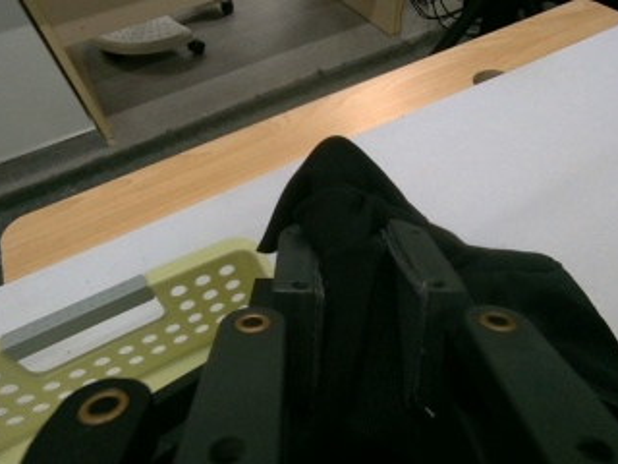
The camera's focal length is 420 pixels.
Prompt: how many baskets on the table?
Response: Just one

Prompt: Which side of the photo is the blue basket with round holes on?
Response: The basket with round holes is on the left, but it's yellow-green, not blue.

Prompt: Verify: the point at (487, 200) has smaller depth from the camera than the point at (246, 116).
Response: Yes

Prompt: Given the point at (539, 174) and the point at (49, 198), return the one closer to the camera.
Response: point at (539, 174)

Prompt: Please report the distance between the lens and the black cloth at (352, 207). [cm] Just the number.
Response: 12

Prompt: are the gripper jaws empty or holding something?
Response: Holding some fabric

